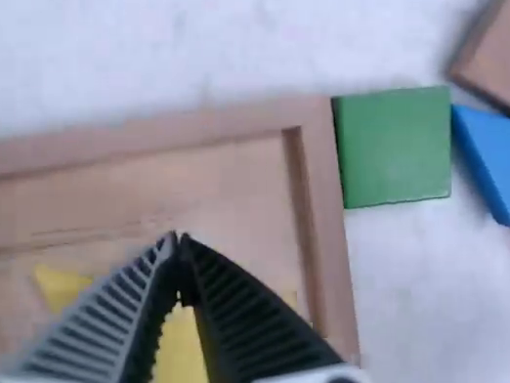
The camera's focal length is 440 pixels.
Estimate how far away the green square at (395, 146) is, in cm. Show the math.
Real size: about 3.3 cm
Edges: (338, 153), (450, 140)
Size in pixels = sqrt((450 - 338)^2 + (153 - 140)^2) = 113 px
Distance = focal length * real size / size in pixels = 440 * 3.3 / 113 = 12.8 cm
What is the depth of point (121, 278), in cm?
11.0
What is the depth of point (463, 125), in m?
0.134
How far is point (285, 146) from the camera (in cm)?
13.1
